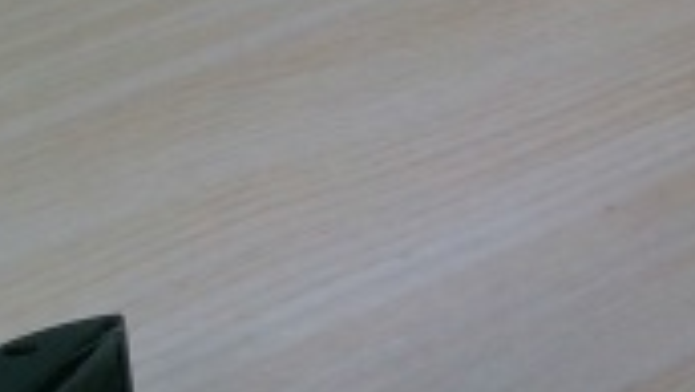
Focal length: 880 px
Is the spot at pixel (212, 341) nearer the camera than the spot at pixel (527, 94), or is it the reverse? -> the spot at pixel (212, 341)
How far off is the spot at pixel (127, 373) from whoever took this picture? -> approx. 3.4 inches
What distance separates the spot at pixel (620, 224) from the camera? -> approx. 5.3 inches
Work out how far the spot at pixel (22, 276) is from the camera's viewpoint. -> approx. 5.1 inches
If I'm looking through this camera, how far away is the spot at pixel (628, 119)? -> approx. 5.9 inches
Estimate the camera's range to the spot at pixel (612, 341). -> approx. 4.8 inches
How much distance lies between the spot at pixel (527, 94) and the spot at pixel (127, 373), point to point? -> approx. 3.6 inches
